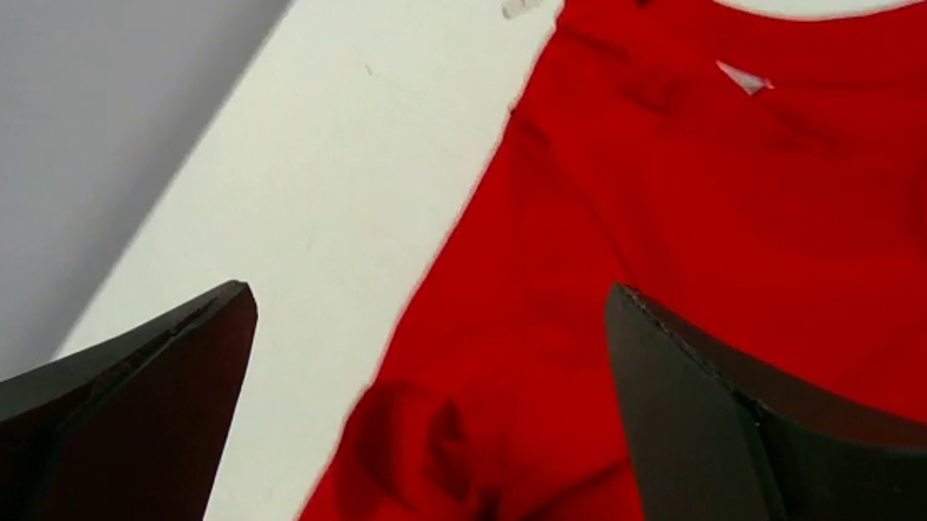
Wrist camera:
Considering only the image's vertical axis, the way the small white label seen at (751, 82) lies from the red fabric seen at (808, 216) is up.
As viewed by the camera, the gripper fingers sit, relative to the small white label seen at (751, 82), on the left.
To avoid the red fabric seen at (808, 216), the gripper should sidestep left.
